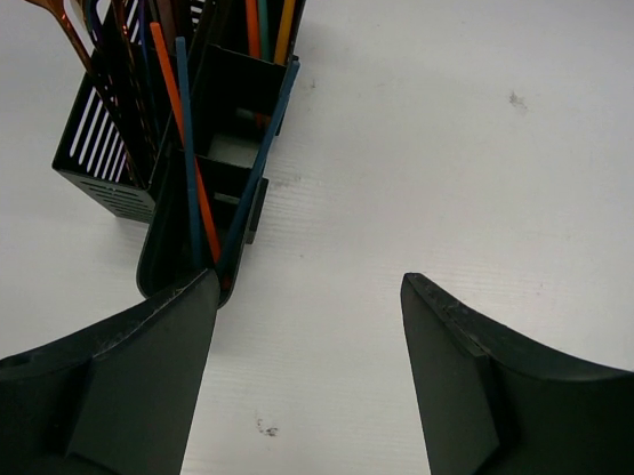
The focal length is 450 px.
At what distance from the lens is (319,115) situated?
14.57 inches

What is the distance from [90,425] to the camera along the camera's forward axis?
73 millimetres

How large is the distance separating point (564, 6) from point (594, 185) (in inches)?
7.33

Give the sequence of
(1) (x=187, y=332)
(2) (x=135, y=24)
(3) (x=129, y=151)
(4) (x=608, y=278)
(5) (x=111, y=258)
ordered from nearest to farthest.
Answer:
(1) (x=187, y=332), (2) (x=135, y=24), (3) (x=129, y=151), (5) (x=111, y=258), (4) (x=608, y=278)

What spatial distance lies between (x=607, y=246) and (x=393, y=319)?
21.6 cm

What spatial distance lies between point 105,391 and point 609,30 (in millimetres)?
546

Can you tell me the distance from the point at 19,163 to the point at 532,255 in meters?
0.414

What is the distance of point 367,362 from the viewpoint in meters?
0.345

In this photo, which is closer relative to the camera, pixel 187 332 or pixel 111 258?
pixel 187 332

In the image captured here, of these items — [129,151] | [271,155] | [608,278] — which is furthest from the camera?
[608,278]

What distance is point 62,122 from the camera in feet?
1.094

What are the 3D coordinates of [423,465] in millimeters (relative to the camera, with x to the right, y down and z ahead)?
(81, 174, 340)

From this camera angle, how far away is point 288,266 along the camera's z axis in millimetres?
346

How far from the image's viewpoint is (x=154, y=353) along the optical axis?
0.098 m

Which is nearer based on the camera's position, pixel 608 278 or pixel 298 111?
pixel 298 111

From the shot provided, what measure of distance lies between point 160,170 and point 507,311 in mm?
295

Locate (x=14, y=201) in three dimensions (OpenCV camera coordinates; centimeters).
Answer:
(-21.6, -2.6, 31.9)

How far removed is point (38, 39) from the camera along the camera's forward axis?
340mm

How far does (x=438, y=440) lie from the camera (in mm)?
104

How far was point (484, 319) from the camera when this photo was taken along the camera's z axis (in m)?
0.099

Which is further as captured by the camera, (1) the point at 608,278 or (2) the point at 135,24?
(1) the point at 608,278

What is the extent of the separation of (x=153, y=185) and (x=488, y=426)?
200 mm

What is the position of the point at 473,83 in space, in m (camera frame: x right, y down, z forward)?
(0.143, -0.140, 0.401)
